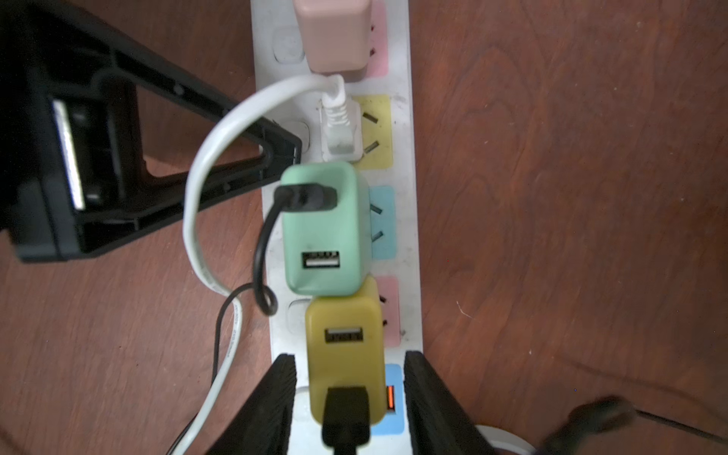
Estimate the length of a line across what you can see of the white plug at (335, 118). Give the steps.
True size ≈ 1.8 cm
Endpoints: (320, 119), (361, 117)
Size in the image = √((361 − 320)² + (119 − 117)²) = 41 px
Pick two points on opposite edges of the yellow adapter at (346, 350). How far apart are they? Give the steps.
True size ≈ 2.5 cm
Endpoints: (307, 353), (383, 349)
Size in the image = √((383 − 307)² + (353 − 349)²) = 76 px
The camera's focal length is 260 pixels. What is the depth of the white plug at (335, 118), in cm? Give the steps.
Distance from the camera = focal length × true size / size in the image = 260 × 1.8 / 41 = 11.4 cm
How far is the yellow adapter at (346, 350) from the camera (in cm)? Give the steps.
Distance from the camera = focal length × true size / size in the image = 260 × 2.5 / 76 = 8.6 cm
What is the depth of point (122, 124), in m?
0.078
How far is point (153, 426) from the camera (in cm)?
15.8
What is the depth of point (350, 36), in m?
0.093
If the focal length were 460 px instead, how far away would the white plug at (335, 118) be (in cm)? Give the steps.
Distance from the camera = focal length × true size / size in the image = 460 × 1.8 / 41 = 20.2 cm
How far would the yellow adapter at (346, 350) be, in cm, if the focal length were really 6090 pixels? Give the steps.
Distance from the camera = focal length × true size / size in the image = 6090 × 2.5 / 76 = 200.3 cm
